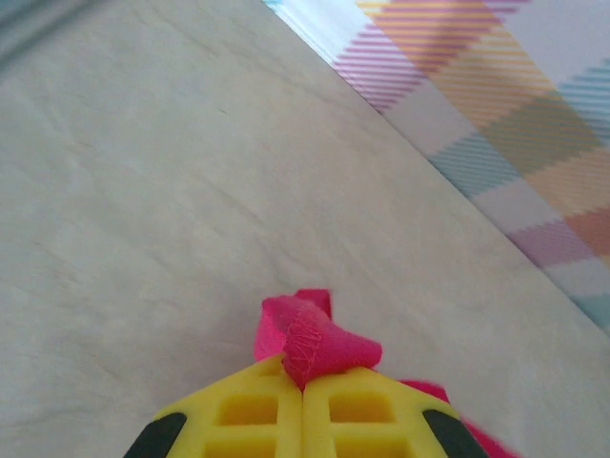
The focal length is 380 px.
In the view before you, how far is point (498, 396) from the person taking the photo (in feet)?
1.49

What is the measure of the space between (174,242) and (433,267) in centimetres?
30.3

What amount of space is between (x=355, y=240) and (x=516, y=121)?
0.731 ft

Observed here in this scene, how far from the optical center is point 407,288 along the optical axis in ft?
1.39

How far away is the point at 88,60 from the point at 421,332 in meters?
0.42

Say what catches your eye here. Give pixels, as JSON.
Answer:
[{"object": "t-shirt", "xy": [319, 343]}]

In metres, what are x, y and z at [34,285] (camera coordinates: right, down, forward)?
(-0.181, 0.038, 0.254)

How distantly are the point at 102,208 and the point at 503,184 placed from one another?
0.46m

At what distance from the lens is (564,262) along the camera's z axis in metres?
0.54

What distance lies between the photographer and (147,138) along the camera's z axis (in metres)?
0.32

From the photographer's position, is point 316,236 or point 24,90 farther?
point 316,236

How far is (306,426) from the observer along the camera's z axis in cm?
6.1

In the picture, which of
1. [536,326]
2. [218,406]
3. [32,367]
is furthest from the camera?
[536,326]

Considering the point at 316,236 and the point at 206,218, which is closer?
the point at 206,218

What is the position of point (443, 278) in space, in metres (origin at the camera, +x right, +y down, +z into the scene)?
(0.177, 0.059, 0.458)

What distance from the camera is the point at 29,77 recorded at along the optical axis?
0.28 m

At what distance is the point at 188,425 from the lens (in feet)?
0.20

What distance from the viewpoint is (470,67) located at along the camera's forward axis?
386 mm
